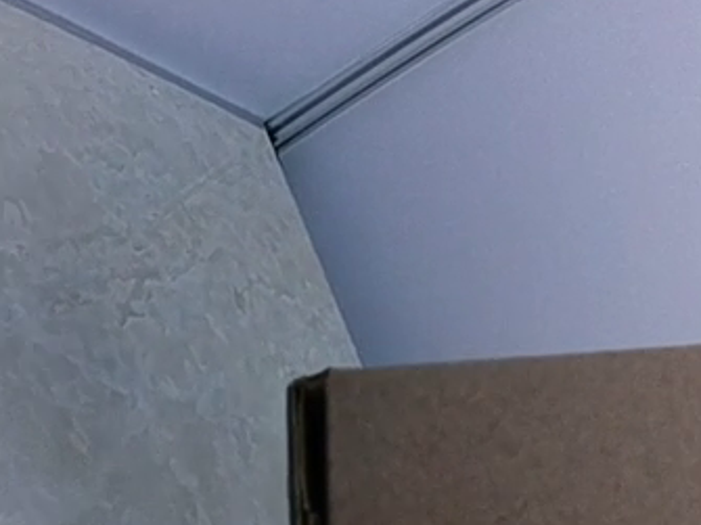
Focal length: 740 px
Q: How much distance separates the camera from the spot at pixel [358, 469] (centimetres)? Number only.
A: 6.1
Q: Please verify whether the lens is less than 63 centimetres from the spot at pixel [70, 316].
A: yep
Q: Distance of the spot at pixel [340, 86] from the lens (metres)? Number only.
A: 0.858
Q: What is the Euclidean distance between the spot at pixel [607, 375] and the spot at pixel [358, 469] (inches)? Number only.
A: 1.0
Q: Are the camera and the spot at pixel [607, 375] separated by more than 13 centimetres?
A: nope
